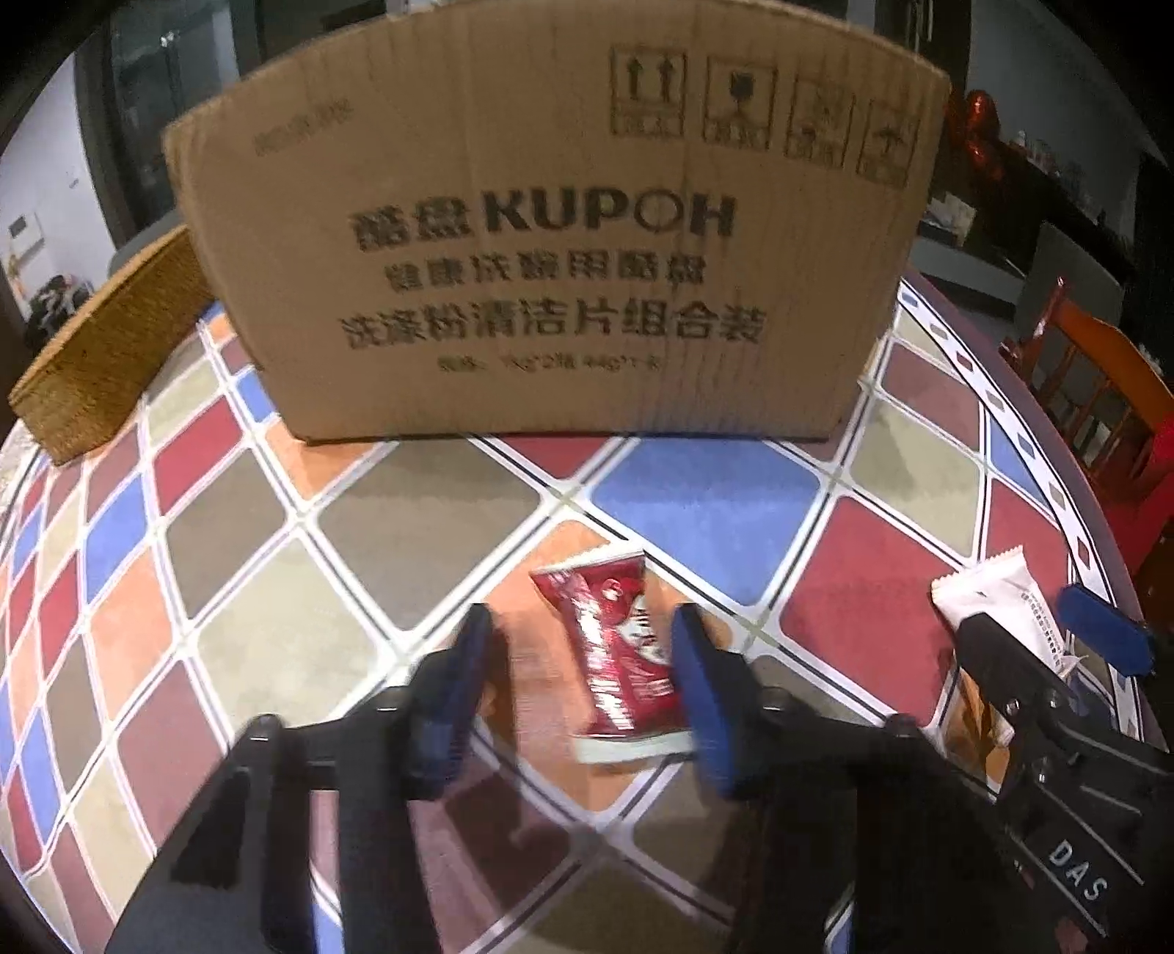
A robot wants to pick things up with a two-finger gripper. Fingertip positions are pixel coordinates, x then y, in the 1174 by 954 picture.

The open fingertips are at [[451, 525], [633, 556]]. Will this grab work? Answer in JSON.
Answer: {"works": false, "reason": "slips"}

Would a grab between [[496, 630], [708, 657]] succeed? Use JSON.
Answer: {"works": true}

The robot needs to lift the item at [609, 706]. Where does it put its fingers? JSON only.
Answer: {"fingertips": [[522, 659], [696, 635]]}

